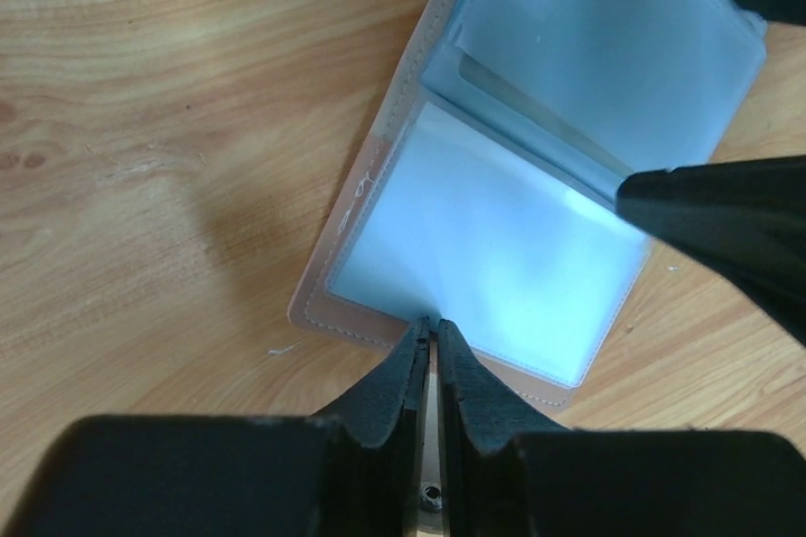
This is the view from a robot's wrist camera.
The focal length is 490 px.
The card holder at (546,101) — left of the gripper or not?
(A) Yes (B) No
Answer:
B
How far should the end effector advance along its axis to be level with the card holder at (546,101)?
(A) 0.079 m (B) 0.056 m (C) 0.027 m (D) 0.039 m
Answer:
D
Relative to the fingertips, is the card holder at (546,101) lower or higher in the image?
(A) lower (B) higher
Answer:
B
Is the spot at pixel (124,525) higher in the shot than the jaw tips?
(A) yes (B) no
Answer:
B
